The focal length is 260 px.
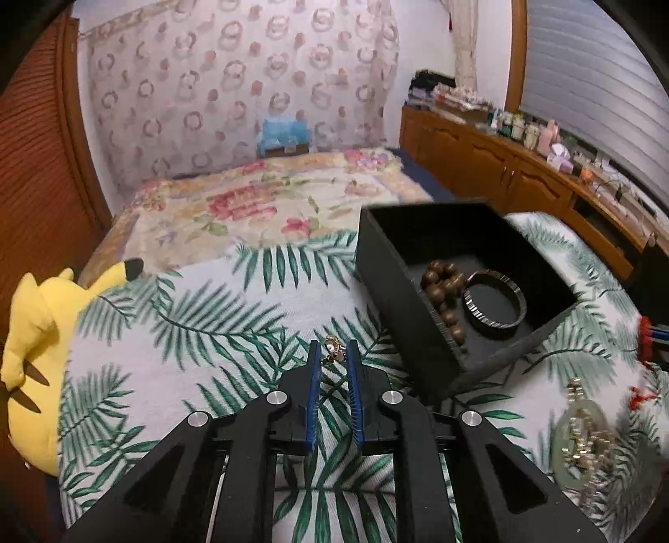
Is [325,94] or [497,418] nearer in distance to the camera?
[497,418]

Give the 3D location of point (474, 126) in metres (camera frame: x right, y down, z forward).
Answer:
(0.874, -0.988, 1.205)

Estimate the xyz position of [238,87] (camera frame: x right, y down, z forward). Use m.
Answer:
(-0.659, -1.354, 1.294)

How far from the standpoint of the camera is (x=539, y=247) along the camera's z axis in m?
0.25

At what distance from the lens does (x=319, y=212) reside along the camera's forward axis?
0.83m

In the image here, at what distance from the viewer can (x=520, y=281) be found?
0.18 m

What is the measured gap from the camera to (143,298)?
186 mm

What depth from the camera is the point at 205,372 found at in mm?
146

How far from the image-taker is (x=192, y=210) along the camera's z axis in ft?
2.84

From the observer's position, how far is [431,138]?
1568mm

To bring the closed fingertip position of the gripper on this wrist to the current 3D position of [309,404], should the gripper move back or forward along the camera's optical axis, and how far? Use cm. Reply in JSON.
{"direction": "back", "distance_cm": 5.2}

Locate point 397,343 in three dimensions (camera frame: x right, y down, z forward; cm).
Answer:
(4.1, 3.8, 16.0)

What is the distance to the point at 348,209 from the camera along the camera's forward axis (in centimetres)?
84.2

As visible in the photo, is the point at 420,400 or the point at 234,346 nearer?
the point at 420,400

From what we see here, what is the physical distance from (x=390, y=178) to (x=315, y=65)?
118.9 centimetres

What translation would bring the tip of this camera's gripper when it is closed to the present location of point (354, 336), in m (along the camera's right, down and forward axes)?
(0.014, 0.000, 0.040)

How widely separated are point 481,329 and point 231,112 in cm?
194.0

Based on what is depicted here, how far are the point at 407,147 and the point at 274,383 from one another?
2218 millimetres

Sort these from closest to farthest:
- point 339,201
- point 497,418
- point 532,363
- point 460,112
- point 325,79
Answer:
point 497,418 < point 532,363 < point 339,201 < point 460,112 < point 325,79

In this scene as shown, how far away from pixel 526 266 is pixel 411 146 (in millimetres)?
2053

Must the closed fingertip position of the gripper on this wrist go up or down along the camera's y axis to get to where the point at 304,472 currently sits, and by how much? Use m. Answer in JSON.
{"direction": "down", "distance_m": 0.065}

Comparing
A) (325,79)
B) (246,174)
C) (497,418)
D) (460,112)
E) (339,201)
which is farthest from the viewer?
(325,79)

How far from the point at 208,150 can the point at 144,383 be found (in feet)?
6.28

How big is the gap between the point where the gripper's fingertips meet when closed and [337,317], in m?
0.05

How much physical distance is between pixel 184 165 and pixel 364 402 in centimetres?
205.1

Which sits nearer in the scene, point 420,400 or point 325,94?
point 420,400

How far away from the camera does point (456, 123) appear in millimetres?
1289
